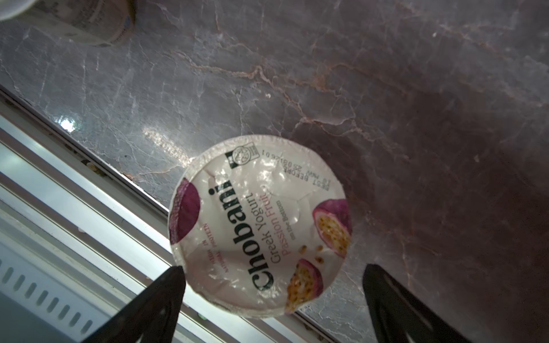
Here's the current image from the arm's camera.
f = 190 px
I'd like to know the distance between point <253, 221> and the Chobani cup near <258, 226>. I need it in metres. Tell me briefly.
About 0.003 m.
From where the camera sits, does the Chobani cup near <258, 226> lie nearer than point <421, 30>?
yep
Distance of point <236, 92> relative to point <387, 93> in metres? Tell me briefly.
Approximately 0.114 m.
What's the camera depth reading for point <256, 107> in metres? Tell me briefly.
Close to 0.147 m.
